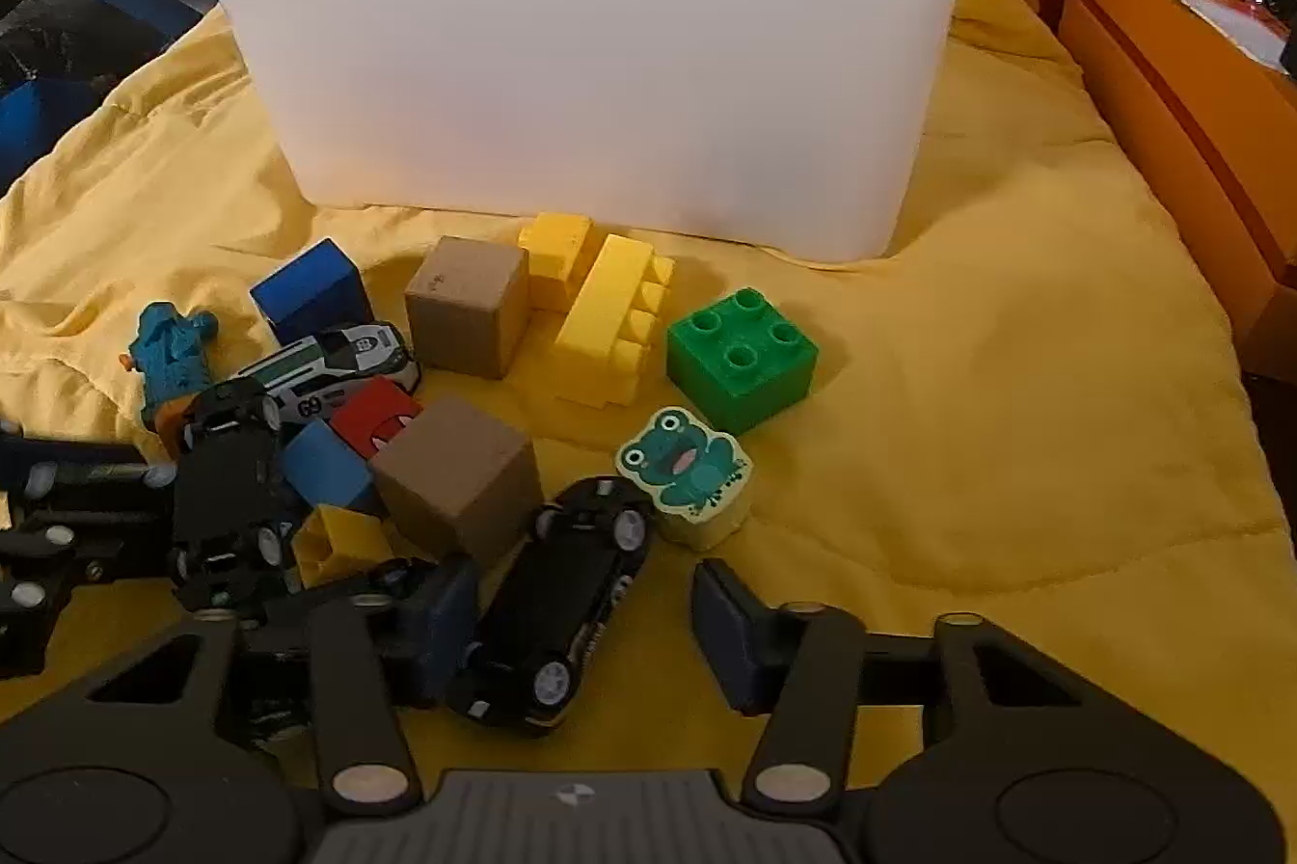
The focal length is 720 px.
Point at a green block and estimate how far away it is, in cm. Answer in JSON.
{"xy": [742, 364], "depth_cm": 18.0}
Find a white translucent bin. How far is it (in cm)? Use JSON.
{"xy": [678, 15], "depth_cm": 16.7}
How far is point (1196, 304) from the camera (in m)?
0.188
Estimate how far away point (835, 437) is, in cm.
18.0
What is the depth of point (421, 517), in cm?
15.7
